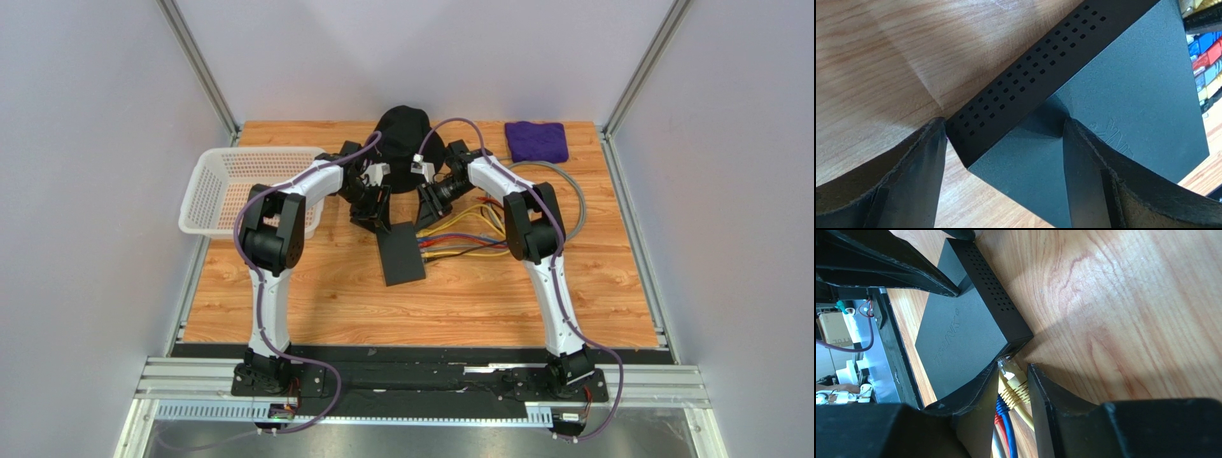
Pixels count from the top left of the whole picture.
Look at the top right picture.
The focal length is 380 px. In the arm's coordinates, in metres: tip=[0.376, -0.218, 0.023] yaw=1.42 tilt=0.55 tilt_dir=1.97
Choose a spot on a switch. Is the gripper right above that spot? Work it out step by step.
Switch: pixel (1126, 76)
Where the gripper would land: (1002, 127)
Gap right in the image ~ 0.050 m
Gap up in the image ~ 0.016 m
Image right, in the arm's axes = (cos(yaw), sin(yaw)) = (cos(1.42), sin(1.42)) = (0.150, 0.989)
Image up, in the arm's axes = (-sin(yaw), cos(yaw)) = (-0.989, 0.150)
Move = gap right * image right + gap up * image up = 0.050 * (0.150, 0.989) + 0.016 * (-0.989, 0.150) = (-0.008, 0.052) m
Goal = tip + move = (0.376, -0.218) + (-0.008, 0.052) = (0.368, -0.166) m
Length of the move = sqrt((-0.008)**2 + 0.052**2) = 0.053 m
Lined up (within 0.02 m)? 0.053 >= 0.02, so no
